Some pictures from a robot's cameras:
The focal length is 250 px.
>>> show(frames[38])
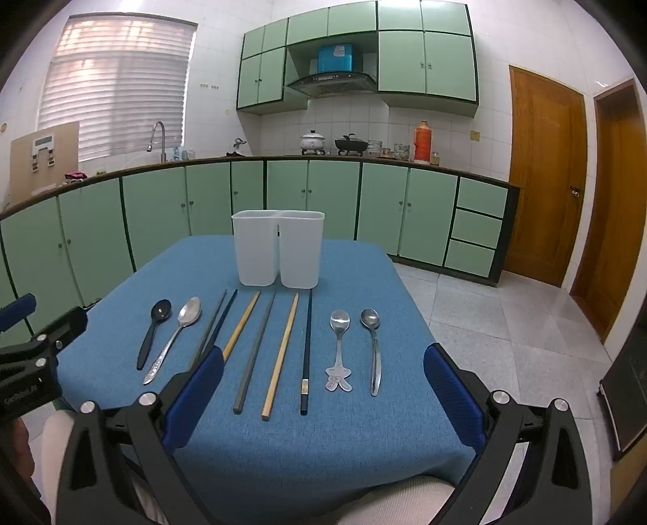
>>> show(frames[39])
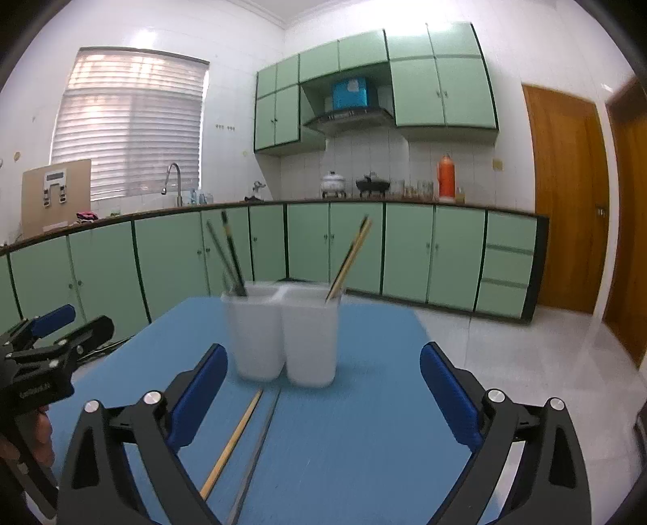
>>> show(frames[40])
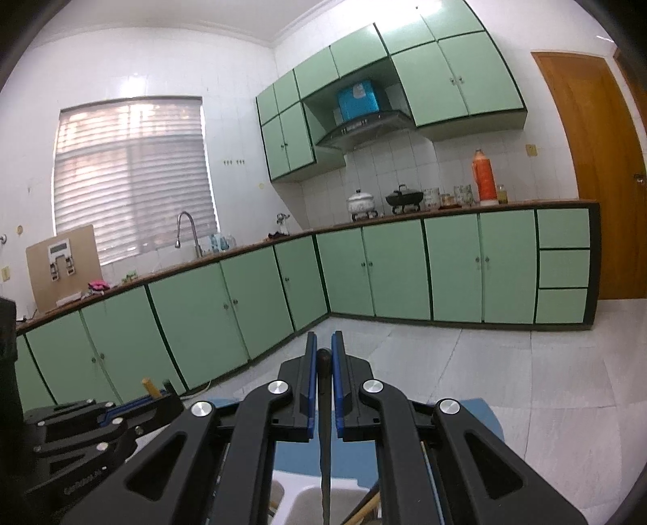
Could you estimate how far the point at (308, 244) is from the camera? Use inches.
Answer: Roughly 80.3 inches
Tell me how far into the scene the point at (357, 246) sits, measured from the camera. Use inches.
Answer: Roughly 71.8 inches
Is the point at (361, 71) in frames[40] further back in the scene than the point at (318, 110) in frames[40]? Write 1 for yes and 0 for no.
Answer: 0
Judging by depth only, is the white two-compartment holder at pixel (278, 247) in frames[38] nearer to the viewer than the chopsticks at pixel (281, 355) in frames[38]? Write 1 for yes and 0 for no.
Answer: 0
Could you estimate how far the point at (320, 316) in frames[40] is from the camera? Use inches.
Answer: Roughly 83.7 inches
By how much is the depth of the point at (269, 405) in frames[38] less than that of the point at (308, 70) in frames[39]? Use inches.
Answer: 61.8 inches
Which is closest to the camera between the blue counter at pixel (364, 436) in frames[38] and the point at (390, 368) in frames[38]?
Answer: The blue counter at pixel (364, 436) in frames[38]
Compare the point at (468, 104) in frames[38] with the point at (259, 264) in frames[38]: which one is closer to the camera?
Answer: The point at (259, 264) in frames[38]
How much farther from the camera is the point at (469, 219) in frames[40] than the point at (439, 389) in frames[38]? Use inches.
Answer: 45.4 inches
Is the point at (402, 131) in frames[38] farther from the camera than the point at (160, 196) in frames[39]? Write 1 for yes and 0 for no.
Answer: 1
